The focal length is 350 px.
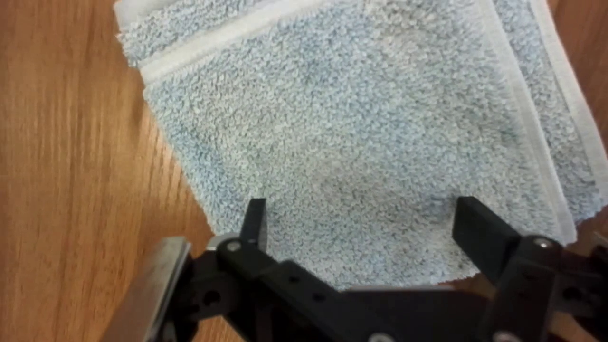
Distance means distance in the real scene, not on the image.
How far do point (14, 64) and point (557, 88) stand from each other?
0.272 meters

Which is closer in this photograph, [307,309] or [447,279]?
[307,309]

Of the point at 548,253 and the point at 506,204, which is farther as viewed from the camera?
the point at 506,204

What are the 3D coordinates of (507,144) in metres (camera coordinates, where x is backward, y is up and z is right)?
(-0.169, 0.013, 0.098)

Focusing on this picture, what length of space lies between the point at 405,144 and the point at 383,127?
1.4cm

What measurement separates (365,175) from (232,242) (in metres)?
0.084

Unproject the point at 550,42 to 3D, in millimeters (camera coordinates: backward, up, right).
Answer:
(-163, 61, 114)

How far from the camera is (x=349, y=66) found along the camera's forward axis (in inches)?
6.54

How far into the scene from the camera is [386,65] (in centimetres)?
16.5

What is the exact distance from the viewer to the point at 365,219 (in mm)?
183

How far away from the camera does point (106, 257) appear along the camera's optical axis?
20.8 centimetres

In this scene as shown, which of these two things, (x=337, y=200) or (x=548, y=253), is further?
(x=337, y=200)

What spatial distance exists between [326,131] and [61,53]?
0.464 ft

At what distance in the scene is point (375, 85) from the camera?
0.167 metres

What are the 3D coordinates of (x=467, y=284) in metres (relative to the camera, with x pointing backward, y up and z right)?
(-0.189, -0.061, 0.088)

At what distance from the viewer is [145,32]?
0.554 feet

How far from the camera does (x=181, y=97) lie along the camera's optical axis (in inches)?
6.89

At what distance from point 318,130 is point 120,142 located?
4.25 inches

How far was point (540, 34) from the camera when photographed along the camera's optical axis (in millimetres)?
162

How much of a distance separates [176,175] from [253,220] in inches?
2.96

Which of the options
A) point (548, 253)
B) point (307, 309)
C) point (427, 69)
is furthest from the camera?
point (427, 69)

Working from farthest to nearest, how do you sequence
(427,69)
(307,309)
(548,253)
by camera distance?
(427,69) > (548,253) > (307,309)

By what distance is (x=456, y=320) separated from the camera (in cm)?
8.3
